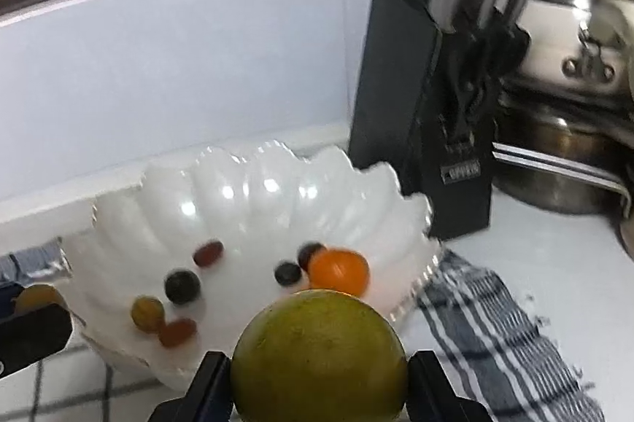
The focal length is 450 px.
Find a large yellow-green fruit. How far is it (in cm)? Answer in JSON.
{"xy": [319, 364], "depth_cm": 10.0}
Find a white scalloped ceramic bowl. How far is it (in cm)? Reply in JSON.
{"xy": [266, 203], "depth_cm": 42.8}
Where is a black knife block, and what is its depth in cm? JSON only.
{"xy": [404, 101], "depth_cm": 35.1}
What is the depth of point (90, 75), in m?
0.387
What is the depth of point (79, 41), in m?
0.364
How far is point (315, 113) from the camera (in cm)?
50.6
